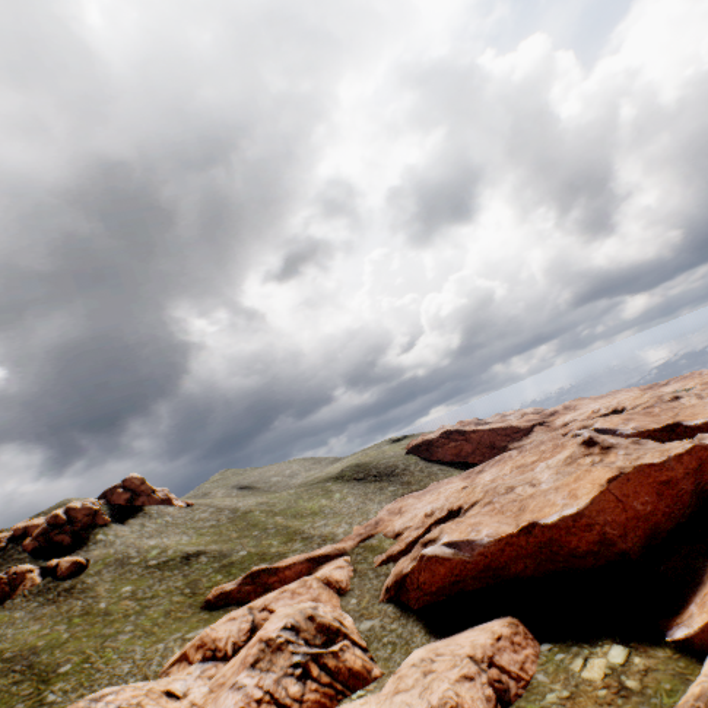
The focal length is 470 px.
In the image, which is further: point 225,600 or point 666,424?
point 666,424

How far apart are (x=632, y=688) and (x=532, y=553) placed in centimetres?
1501

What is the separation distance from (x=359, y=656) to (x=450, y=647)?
325 inches

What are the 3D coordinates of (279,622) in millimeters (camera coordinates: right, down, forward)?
(-6284, 23468, 39188)

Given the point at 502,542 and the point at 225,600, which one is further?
the point at 225,600

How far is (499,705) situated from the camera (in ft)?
95.8

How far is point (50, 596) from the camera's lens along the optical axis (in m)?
61.6

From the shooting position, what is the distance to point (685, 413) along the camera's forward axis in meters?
65.8

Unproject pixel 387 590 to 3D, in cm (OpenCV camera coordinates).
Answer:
(372, 2558, 4777)

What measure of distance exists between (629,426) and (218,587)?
200 ft

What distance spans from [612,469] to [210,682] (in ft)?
137

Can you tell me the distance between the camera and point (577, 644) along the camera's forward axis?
1357 inches

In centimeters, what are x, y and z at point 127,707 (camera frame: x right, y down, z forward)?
(-1596, 2539, 3276)

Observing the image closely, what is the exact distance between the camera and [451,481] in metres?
73.7

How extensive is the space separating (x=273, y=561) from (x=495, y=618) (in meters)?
32.2

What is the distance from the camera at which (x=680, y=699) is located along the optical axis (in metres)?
25.3

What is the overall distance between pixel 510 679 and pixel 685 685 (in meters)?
11.7

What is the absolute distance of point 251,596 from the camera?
54168 mm

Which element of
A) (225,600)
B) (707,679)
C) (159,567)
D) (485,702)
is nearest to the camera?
(707,679)

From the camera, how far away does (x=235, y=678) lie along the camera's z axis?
35634 mm

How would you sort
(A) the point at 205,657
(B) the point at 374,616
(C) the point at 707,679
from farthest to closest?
(B) the point at 374,616, (A) the point at 205,657, (C) the point at 707,679

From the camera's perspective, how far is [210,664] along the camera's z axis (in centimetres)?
4105

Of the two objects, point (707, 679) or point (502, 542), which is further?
point (502, 542)
